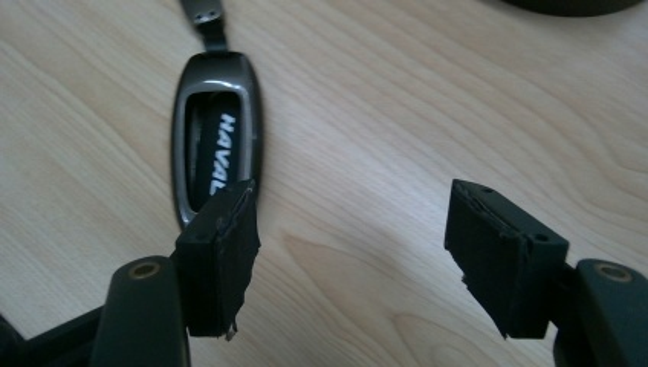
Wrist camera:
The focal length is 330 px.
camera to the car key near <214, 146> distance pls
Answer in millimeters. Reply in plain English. From the viewpoint of this photo, the car key near <214, 146> is 148 millimeters away.
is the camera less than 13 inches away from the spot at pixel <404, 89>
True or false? True
